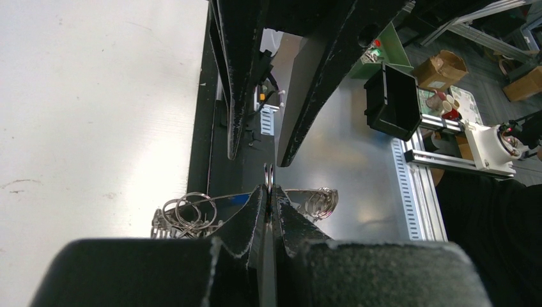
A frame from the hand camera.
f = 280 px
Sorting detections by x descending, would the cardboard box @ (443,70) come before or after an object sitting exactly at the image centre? Before.
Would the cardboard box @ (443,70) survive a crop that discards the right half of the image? No.
